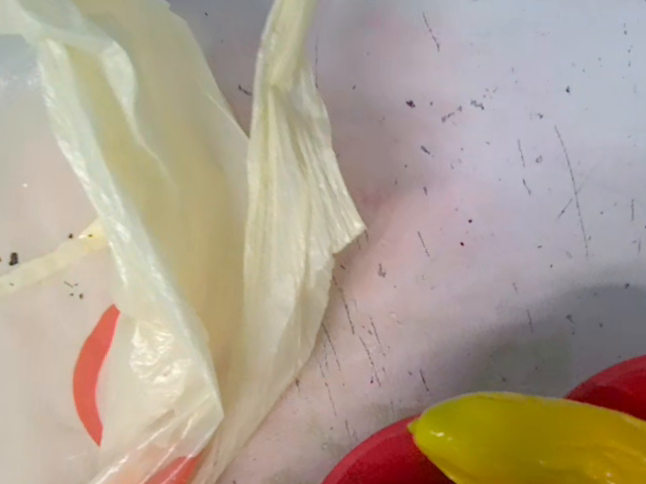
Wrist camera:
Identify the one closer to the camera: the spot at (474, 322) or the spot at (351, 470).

Looks like the spot at (351, 470).

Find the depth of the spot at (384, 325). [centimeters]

The depth is 25.2cm.

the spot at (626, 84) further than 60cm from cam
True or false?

False.

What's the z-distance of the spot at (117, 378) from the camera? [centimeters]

27.5cm or so.

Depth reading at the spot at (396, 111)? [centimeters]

The depth is 28.3cm.

